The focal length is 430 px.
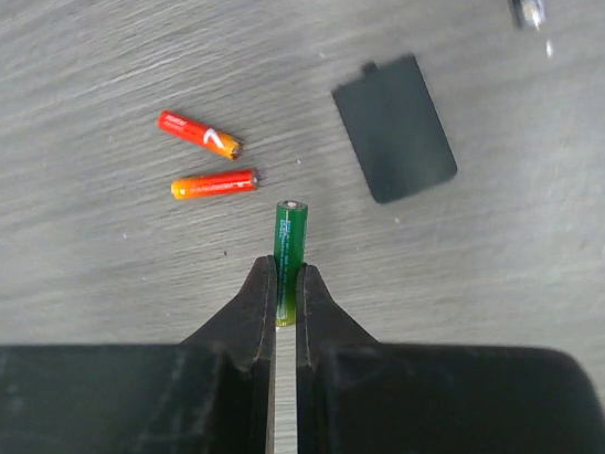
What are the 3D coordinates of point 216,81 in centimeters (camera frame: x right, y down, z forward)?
(-4.1, -7.0, 20.7)

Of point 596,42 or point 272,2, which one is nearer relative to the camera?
point 596,42

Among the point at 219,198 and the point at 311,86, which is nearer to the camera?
the point at 311,86

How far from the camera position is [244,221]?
215mm

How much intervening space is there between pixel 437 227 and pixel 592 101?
7.7 centimetres

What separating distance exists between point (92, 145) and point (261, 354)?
19.6cm

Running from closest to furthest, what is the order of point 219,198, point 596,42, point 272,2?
point 596,42 < point 272,2 < point 219,198

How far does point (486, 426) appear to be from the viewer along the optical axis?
0.031m

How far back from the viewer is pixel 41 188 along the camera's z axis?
243 mm

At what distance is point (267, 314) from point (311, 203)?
11.1 cm

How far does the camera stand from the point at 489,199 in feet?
0.608

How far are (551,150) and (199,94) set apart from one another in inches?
6.29

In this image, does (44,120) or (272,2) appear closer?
(272,2)

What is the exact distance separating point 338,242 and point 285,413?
9.6 cm

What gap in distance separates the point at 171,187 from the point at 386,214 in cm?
11.0

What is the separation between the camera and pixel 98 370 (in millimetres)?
32

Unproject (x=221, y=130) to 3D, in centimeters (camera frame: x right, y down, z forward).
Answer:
(-4.0, -4.7, 21.0)

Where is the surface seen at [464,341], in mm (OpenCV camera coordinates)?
(74, 52, 197)

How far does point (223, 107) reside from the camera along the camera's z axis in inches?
8.21

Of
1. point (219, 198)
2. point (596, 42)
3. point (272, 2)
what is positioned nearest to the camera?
point (596, 42)

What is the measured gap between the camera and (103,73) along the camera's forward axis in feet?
0.728

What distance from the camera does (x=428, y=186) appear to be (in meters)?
0.187

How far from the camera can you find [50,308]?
25.5 centimetres
